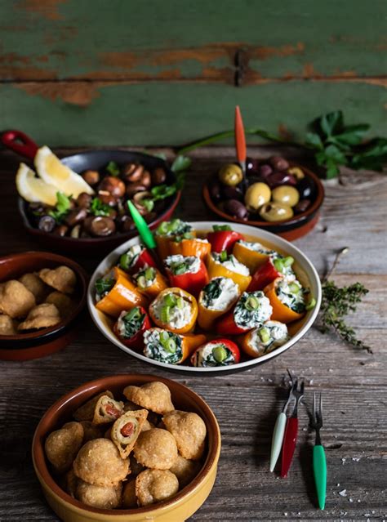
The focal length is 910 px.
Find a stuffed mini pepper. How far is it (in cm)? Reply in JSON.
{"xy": [170, 345], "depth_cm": 85.8}
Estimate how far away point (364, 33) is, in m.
1.15
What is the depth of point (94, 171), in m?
1.14
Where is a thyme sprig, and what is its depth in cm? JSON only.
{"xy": [340, 307], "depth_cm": 95.5}
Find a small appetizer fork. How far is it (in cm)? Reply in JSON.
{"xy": [318, 453], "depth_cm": 82.1}
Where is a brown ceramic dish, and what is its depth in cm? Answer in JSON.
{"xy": [283, 225], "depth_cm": 103.9}
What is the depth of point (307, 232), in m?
1.08
